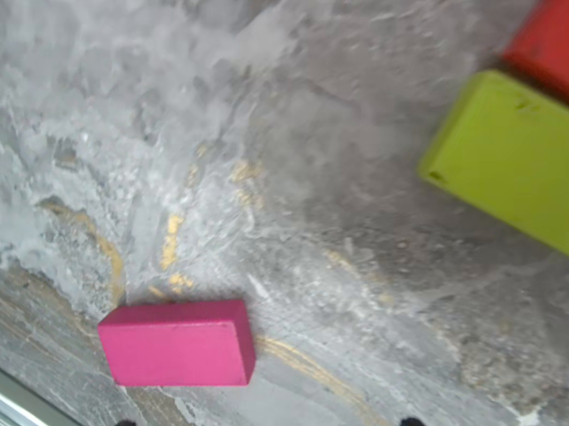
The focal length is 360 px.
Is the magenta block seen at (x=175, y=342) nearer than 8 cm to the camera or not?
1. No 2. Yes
1

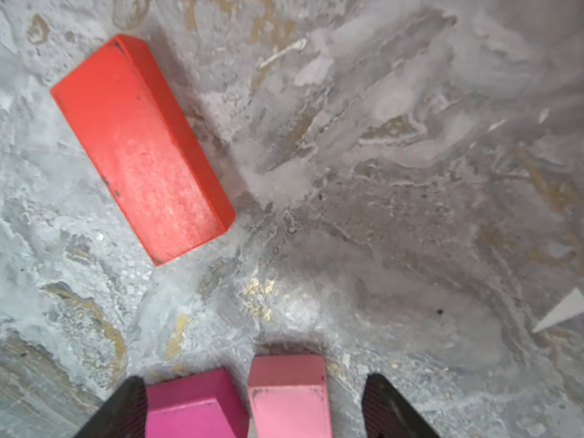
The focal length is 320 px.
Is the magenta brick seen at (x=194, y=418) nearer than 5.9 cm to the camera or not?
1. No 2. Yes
1

